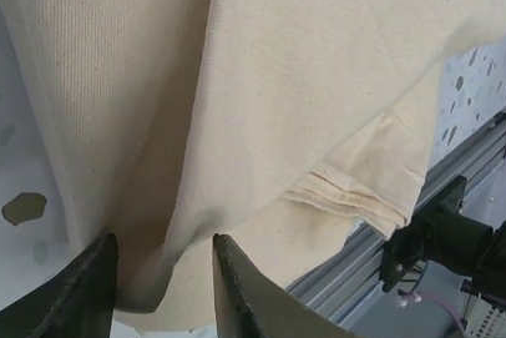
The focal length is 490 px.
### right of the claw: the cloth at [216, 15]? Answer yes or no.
Yes.

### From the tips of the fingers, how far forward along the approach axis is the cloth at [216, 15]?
33 millimetres.

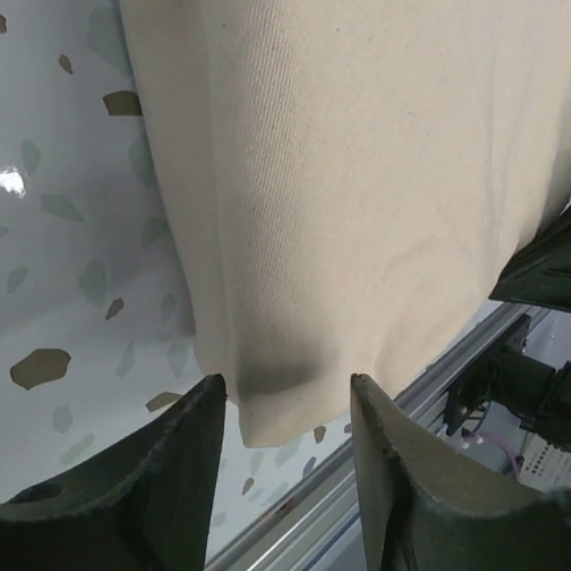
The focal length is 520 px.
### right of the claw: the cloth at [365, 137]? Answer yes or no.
Yes.

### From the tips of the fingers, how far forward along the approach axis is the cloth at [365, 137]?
50 millimetres.

